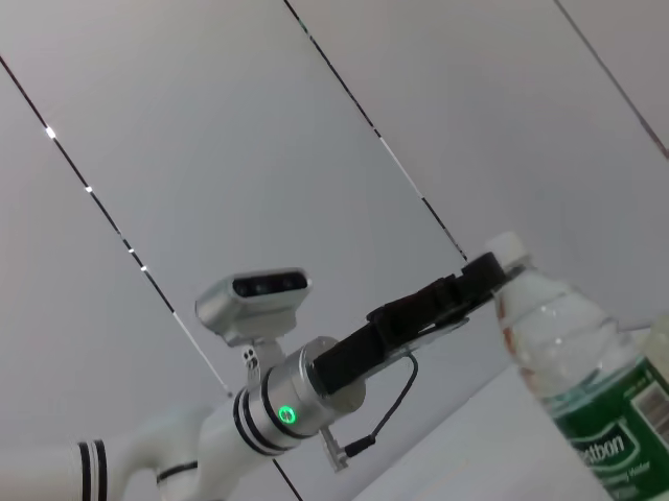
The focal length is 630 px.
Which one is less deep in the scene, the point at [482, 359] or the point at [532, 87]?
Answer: point at [532, 87]
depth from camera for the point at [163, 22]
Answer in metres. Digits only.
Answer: 0.899
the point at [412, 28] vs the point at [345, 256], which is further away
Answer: point at [345, 256]
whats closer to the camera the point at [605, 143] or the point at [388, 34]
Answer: point at [605, 143]
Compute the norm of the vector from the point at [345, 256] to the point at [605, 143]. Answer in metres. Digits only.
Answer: 0.398
